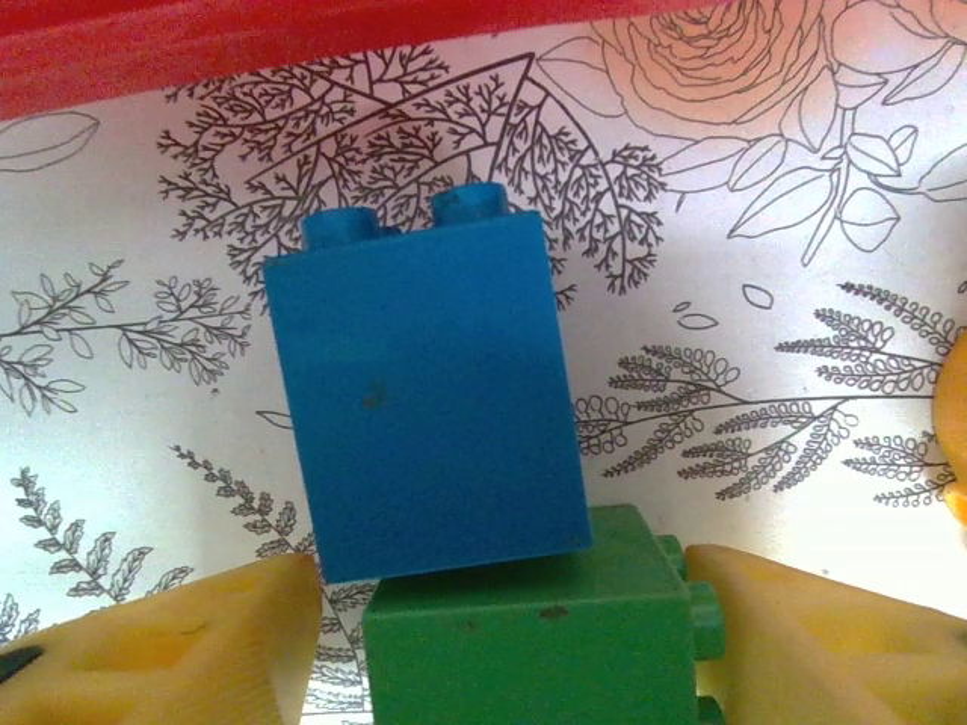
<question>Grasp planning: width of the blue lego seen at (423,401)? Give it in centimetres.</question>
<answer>3.1</answer>
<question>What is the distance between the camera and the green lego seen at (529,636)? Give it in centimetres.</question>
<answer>6.8</answer>
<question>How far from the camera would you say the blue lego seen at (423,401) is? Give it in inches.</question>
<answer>2.6</answer>
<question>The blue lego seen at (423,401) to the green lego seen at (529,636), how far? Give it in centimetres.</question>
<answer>3.0</answer>
